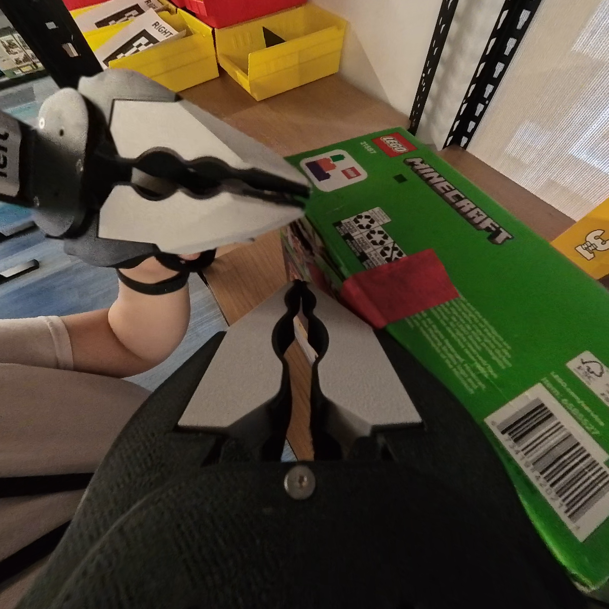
How far is the spot at (162, 23) from me, looking through this camera (millimetres)? Just the number. 712
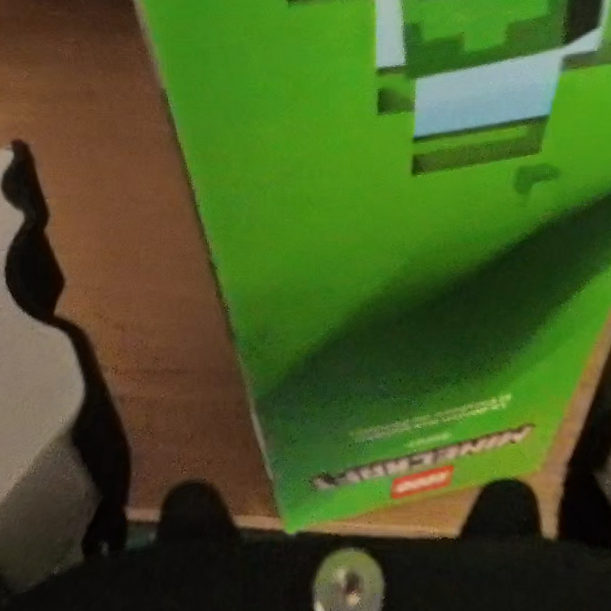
How far is the spot at (70, 574) from me, looking through this camera (millimetres)? Just the number. 60
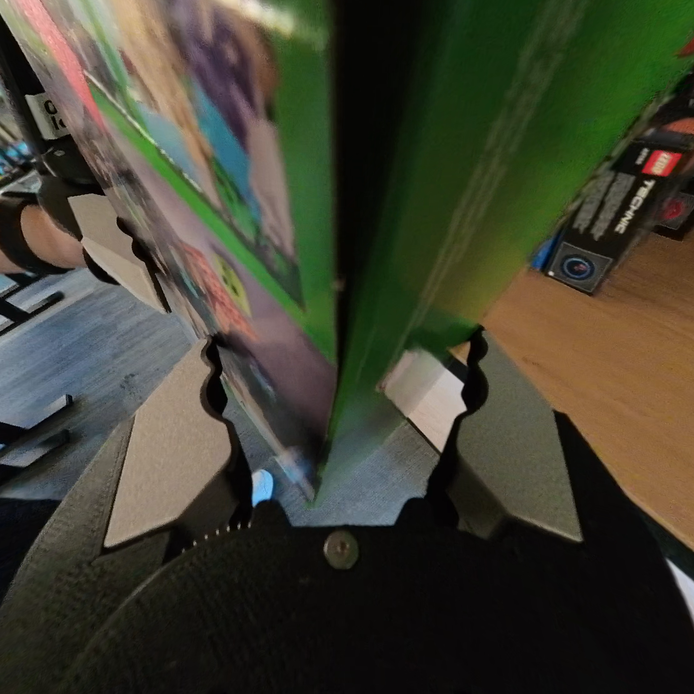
How far is the spot at (241, 621) from me, looking through this camera (millimetres)? Just the number. 42
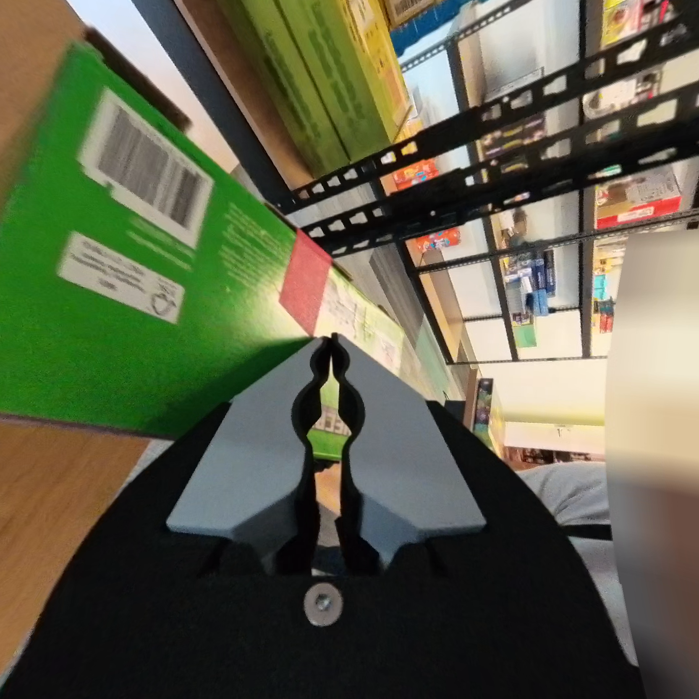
How far is the spot at (550, 202) from me, looking through this camera (millimetres)? Just the number. 2629
